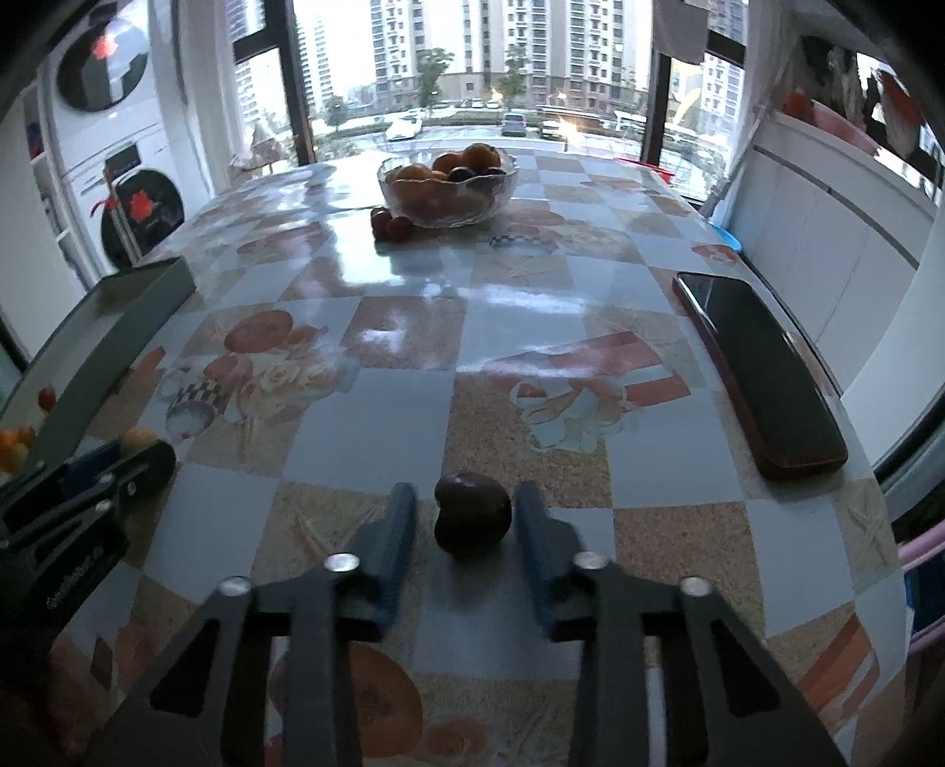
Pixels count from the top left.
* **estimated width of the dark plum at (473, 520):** 0.9 inches
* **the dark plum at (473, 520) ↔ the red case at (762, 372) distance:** 7.0 inches
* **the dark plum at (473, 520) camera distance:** 4.2 inches
